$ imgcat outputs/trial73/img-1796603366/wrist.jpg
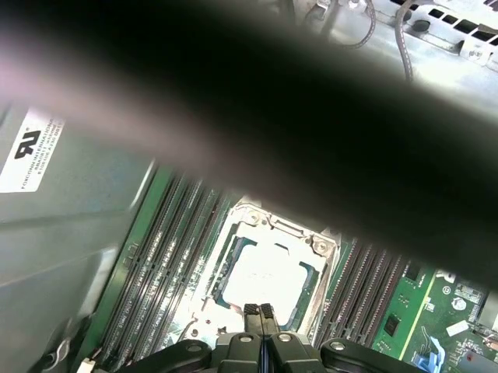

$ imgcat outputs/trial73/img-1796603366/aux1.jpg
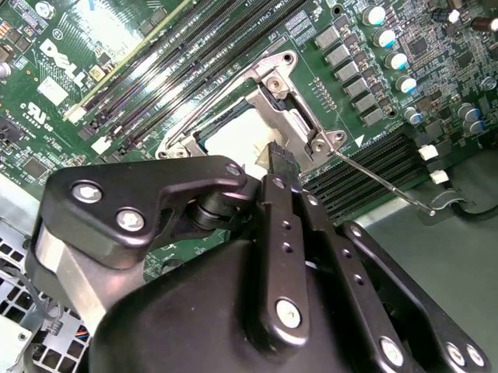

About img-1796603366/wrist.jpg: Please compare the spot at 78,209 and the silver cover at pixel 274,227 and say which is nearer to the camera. the spot at 78,209
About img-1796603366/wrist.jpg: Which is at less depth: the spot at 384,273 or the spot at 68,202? the spot at 68,202
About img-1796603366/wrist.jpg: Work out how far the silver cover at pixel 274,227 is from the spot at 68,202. approx. 113 mm
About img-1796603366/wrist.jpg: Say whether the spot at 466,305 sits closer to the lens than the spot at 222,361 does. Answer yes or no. no
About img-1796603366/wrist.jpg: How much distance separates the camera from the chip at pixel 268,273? approx. 186 mm
